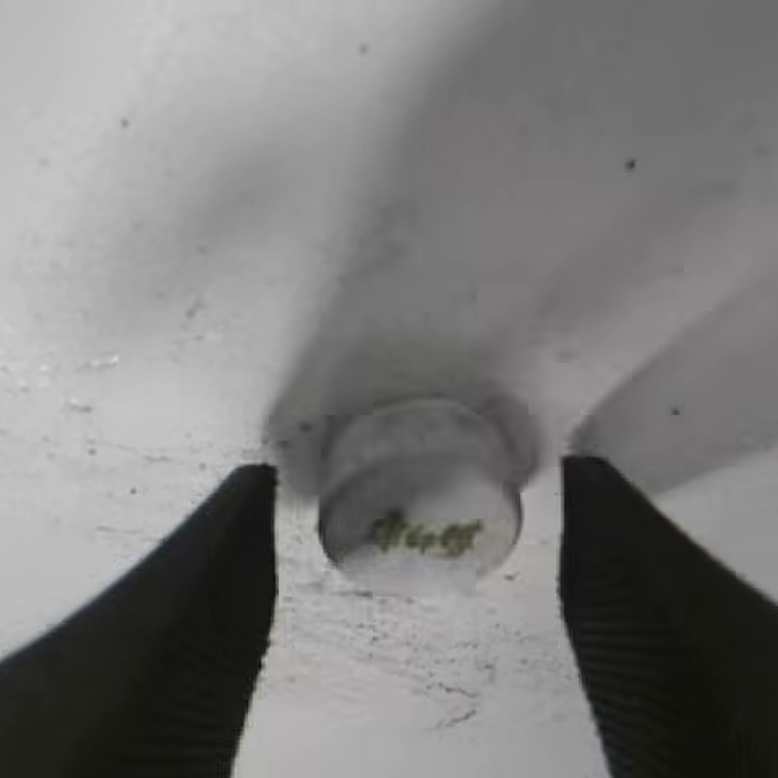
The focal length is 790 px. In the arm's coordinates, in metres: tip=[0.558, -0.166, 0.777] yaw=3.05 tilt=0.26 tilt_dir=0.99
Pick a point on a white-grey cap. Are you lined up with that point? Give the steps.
White-grey cap: at (420, 516)
Going straight down, the gripper lands at: (420, 525)
Error right in the image ≈ 0.002 m
Error up in the image ≈ 0.015 m
Image right, in the arm's axes = (cos(yaw), sin(yaw)) = (cos(3.05), sin(3.05)) = (-0.996, 0.091)
Image up, in the arm's axes = (-sin(yaw), cos(yaw)) = (-0.091, -0.996)
Move = error right * image right + error up * image up = 0.002 * (-0.996, 0.091) + 0.015 * (-0.091, -0.996) = (-0.003, -0.015) m
Target = tip + move = (0.558, -0.166) + (-0.003, -0.015) = (0.555, -0.181) m
Length of the move = sqrt((-0.003)^2 + (-0.015)^2) = 0.015 m
Lined up (within 0.02 m)? 0.015 < 0.02, so yes
